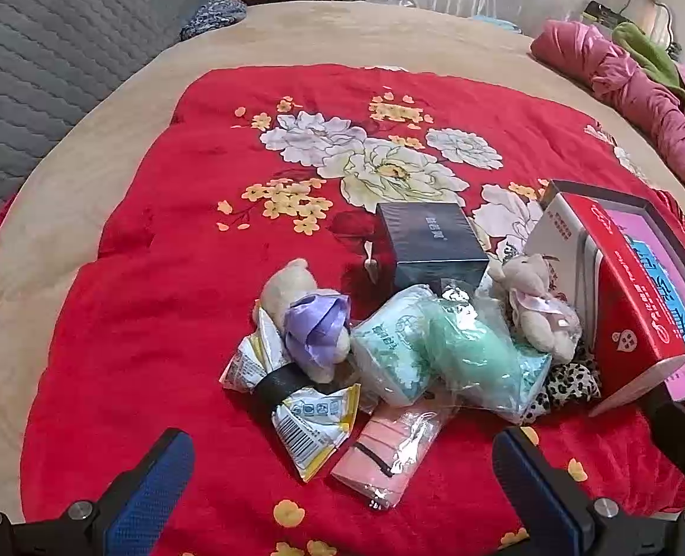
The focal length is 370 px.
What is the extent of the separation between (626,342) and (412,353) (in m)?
0.17

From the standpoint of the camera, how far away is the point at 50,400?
0.690ft

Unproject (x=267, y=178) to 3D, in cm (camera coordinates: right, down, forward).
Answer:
(-8.7, -11.7, 41.0)

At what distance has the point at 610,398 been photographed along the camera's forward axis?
0.21 meters

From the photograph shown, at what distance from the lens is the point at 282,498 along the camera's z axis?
0.623 ft

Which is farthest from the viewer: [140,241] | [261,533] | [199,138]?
[199,138]

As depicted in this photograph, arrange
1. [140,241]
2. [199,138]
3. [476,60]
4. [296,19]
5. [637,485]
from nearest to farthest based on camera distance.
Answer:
[637,485] < [140,241] < [199,138] < [476,60] < [296,19]

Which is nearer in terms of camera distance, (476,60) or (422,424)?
(422,424)

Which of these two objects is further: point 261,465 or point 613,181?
point 613,181

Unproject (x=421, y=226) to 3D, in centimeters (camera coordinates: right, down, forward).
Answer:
(6.2, -4.2, 28.2)

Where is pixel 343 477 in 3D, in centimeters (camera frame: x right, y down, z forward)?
(0.1, 11.7, 19.3)

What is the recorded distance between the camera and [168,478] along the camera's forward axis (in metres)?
0.09

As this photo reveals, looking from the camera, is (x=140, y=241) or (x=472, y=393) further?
(x=140, y=241)

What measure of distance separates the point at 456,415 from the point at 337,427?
85 millimetres

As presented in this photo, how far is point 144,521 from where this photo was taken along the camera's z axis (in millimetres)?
67

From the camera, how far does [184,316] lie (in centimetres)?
27.7

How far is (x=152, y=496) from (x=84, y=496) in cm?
18.4

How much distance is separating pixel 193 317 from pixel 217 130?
12.70 inches

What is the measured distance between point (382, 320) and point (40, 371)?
29.8cm

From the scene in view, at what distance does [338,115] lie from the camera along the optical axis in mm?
521

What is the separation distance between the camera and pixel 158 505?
0.08 metres

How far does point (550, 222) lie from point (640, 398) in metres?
0.19

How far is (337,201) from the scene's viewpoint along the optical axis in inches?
15.01
